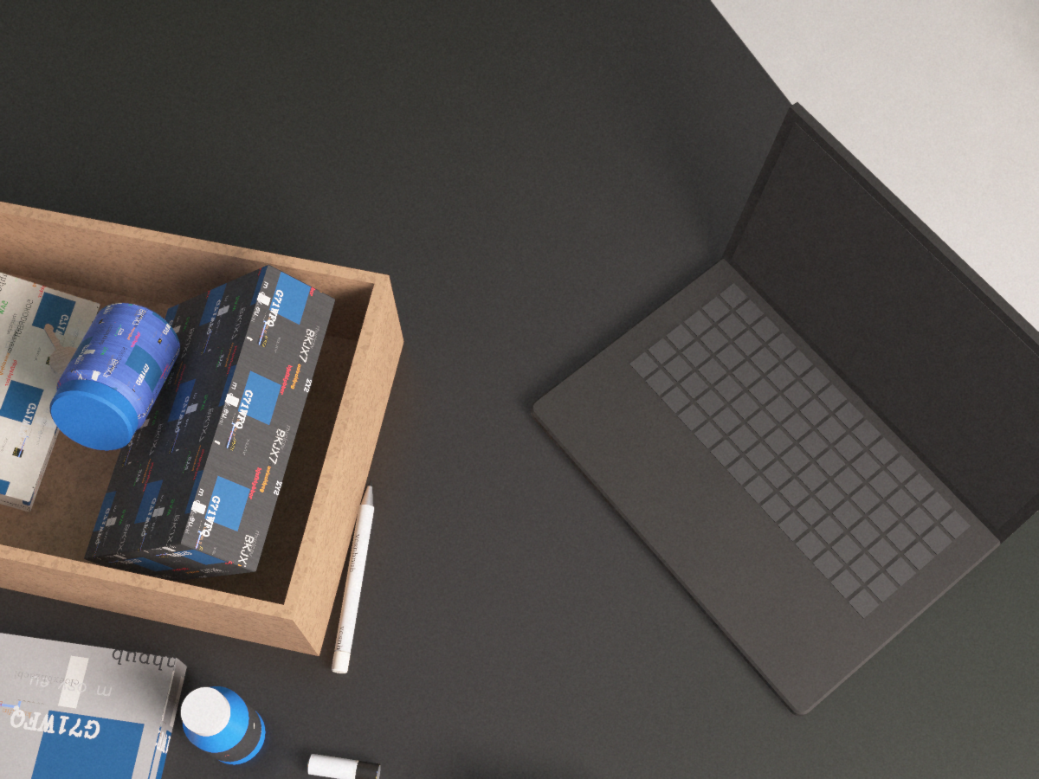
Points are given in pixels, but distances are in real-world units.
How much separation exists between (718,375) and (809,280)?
10.3cm

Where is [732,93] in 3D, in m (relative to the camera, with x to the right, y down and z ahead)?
(0.184, -0.255, 1.243)

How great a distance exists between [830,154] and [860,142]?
1.224m

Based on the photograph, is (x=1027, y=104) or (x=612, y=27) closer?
(x=612, y=27)

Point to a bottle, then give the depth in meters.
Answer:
(222, 724), 0.951 meters

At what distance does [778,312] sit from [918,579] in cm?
23.5

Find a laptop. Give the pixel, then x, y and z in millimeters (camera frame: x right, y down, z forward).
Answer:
(814,421), at (228, 24, 1116)

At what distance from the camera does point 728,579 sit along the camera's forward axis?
1.071 m

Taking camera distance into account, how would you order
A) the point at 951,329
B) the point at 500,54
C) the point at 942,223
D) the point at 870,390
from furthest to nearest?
the point at 942,223
the point at 500,54
the point at 870,390
the point at 951,329

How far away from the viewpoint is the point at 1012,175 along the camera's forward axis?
214.3cm

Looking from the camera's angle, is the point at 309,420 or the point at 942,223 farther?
the point at 942,223

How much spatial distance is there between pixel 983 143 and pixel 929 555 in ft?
4.127

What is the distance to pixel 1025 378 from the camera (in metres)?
0.963

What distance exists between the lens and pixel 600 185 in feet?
3.974

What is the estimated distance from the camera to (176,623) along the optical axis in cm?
107.0

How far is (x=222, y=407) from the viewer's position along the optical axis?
3.188 ft

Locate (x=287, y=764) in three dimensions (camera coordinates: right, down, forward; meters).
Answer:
(-0.167, 0.270, 1.038)

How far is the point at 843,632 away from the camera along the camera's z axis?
3.463ft

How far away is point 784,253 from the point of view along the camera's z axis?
1.101m
